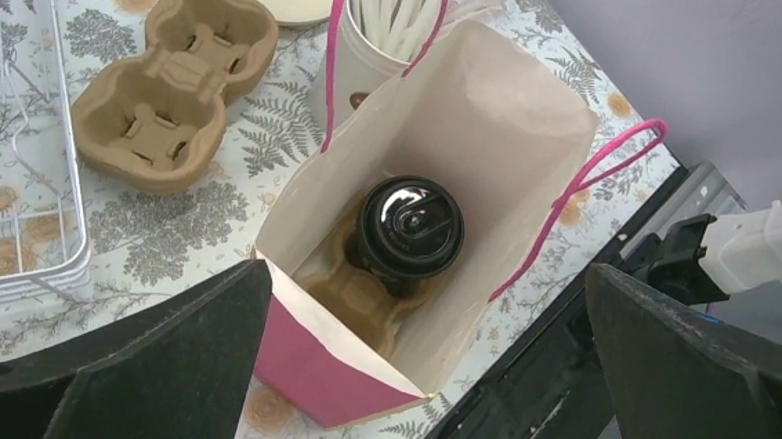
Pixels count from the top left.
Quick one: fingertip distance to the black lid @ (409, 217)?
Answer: around 286 mm
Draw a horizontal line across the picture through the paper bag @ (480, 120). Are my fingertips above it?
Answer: no
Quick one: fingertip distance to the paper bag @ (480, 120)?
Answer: around 265 mm
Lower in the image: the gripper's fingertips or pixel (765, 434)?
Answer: pixel (765, 434)
